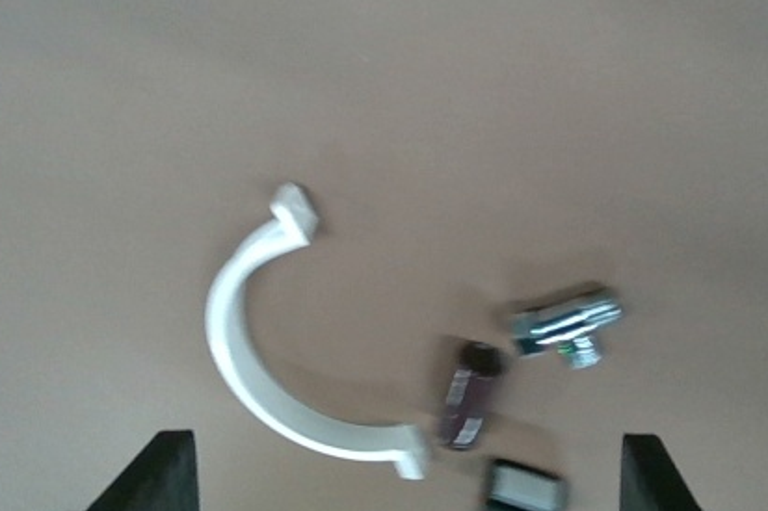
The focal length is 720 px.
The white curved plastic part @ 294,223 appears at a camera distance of 38.3 cm.
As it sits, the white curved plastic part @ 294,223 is 2.3 cm tall.
